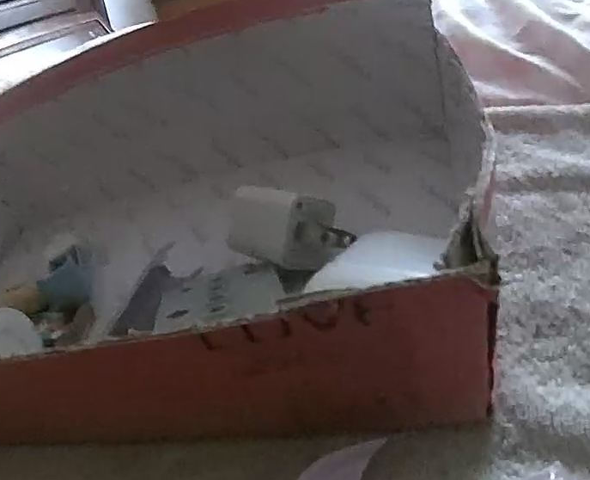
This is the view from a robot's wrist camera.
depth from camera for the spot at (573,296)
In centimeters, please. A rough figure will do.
Somewhere near 15 centimeters.
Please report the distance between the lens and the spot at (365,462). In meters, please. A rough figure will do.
0.12 meters from the camera.
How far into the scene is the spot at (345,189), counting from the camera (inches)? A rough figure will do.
The depth is 9 inches.
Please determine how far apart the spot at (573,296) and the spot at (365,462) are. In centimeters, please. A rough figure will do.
Approximately 9 centimeters.
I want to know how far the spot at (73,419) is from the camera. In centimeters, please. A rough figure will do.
Estimated at 15 centimeters.
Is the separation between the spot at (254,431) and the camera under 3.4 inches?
No.
